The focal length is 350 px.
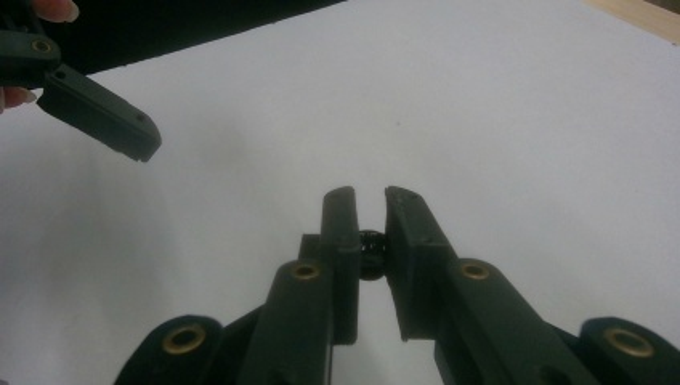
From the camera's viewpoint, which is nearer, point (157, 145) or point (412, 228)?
point (412, 228)

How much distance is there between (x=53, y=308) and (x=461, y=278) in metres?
0.18

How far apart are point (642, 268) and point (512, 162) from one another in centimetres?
7.6

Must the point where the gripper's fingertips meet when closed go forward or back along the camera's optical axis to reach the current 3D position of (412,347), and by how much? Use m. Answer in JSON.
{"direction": "forward", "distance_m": 0.029}

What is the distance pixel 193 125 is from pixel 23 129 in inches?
4.55

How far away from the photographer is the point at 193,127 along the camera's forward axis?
0.742ft

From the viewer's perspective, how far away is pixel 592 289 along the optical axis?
0.15 meters

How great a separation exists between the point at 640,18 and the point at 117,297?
40.9cm

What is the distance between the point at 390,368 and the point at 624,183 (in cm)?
16.0

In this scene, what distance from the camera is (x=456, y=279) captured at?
6.8cm

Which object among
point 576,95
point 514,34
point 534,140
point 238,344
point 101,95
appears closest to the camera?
point 238,344

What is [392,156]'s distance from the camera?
0.671ft

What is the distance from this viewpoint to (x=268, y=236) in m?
0.17

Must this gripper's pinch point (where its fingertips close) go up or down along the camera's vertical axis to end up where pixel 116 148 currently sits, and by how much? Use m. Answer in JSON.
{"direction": "up", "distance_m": 0.027}

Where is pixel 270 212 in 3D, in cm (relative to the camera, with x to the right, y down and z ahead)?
(-3.6, 1.0, 18.4)

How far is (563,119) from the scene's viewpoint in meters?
0.22

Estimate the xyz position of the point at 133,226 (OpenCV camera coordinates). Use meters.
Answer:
(-0.107, 0.018, 0.181)

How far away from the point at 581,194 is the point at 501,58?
0.13 metres

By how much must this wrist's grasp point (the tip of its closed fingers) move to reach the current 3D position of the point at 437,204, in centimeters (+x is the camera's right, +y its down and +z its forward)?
(4.3, -0.2, 7.0)

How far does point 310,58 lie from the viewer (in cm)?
26.7

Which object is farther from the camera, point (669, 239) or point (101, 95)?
point (669, 239)

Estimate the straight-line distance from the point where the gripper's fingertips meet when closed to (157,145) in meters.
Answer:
0.09

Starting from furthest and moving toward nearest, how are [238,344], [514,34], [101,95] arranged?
[514,34]
[101,95]
[238,344]

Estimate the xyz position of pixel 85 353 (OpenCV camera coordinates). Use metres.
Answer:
(-0.106, 0.067, 0.144)

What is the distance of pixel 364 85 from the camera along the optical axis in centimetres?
24.6

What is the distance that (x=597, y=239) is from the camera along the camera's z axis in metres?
0.17
